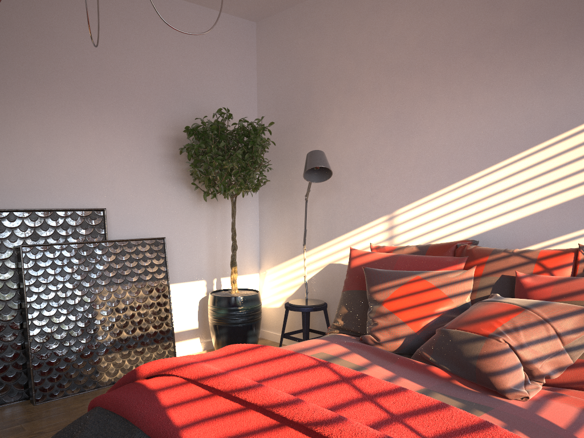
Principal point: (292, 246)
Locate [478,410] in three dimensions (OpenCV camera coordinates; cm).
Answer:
(65, 57, 175)

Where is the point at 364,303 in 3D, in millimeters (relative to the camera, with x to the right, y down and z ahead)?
(419, 325, 2913)

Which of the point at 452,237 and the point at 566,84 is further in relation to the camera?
the point at 452,237

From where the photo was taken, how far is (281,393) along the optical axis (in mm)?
1607

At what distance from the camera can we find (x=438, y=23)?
129 inches

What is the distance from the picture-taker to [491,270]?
273cm

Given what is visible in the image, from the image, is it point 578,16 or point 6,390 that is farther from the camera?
point 6,390

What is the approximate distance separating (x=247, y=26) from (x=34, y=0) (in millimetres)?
1805

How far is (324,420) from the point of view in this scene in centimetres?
143

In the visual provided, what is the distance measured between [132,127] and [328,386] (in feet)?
9.26

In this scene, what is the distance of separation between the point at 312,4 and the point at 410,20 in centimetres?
100

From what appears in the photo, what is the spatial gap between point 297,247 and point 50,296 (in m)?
1.97

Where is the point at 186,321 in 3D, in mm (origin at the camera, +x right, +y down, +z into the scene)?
(-888, 629, 4261)

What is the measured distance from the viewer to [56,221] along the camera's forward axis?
3.43 meters

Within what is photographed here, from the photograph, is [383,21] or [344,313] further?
[383,21]

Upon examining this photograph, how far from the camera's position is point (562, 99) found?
2.76 m

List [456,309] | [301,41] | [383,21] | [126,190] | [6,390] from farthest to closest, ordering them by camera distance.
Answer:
[301,41] > [126,190] > [383,21] > [6,390] > [456,309]

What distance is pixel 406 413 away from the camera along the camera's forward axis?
5.18 ft

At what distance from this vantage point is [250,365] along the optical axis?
2096 mm

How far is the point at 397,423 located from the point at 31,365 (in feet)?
8.47

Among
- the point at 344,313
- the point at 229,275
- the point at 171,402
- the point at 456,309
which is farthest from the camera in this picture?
the point at 229,275

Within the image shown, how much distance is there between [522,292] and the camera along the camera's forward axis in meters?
2.45

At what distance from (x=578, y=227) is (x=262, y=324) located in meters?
2.87
